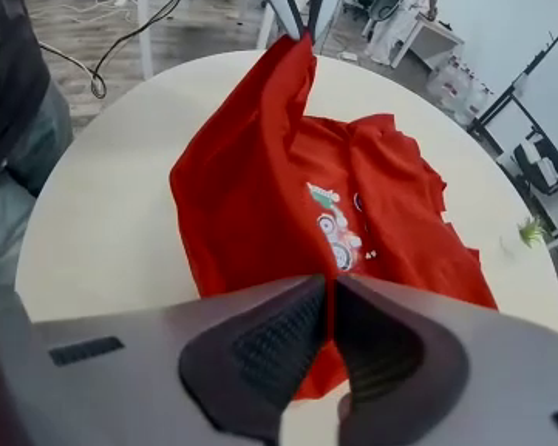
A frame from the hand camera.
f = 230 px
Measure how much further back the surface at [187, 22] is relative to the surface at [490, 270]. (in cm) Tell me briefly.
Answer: The surface at [187, 22] is 139.8 cm farther back.
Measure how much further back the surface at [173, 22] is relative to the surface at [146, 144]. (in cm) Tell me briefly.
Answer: The surface at [173, 22] is 138.3 cm farther back.
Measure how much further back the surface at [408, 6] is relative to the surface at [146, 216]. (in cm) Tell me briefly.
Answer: The surface at [408, 6] is 120.5 cm farther back.
